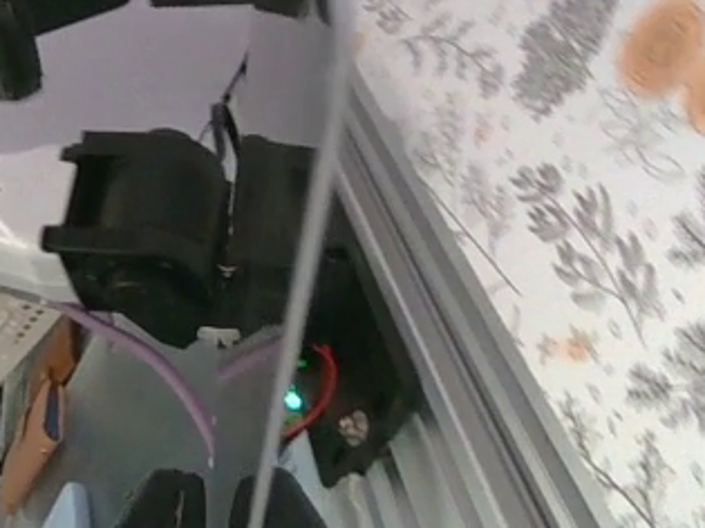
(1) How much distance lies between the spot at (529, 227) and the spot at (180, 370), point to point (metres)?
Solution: My estimate is 0.336 metres.
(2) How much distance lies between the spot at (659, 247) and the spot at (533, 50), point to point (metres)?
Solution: My estimate is 0.134 metres.
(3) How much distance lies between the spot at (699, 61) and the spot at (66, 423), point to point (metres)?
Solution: My estimate is 0.650 metres.
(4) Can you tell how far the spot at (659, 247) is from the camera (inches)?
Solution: Close to 13.8 inches.
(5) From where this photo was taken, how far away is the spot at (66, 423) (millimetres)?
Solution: The depth is 843 millimetres.
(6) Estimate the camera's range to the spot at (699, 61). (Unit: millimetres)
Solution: Around 361 millimetres.
